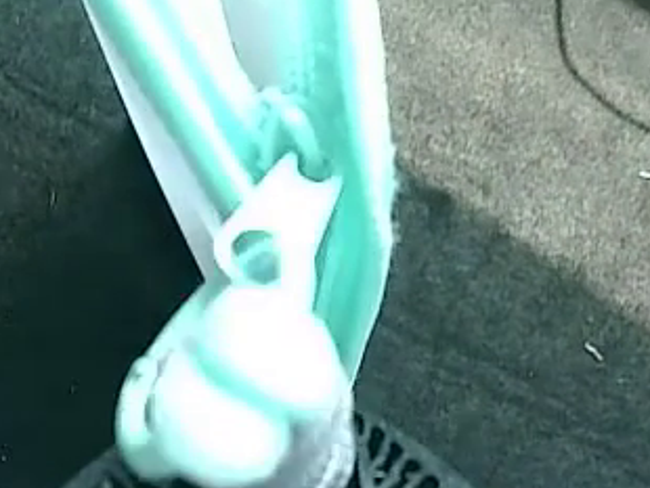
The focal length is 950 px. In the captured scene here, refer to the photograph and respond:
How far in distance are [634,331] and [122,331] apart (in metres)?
0.166

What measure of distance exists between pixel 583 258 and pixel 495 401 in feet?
0.195

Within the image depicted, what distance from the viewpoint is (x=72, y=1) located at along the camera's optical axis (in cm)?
32.1

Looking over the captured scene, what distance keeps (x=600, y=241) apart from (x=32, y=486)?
199mm

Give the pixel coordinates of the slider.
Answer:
[275,214]

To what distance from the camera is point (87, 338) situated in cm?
28.7

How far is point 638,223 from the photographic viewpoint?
0.331 meters

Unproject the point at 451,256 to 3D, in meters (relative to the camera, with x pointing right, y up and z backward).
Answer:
(0.042, -0.004, -0.320)

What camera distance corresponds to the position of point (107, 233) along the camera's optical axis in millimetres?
297

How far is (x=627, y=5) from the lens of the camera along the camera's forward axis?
0.362m

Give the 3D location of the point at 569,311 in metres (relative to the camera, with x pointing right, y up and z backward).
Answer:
(0.081, -0.022, -0.317)

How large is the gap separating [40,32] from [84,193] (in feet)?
0.194

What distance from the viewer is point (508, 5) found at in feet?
1.171

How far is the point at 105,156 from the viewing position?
0.304m

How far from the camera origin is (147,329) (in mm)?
290
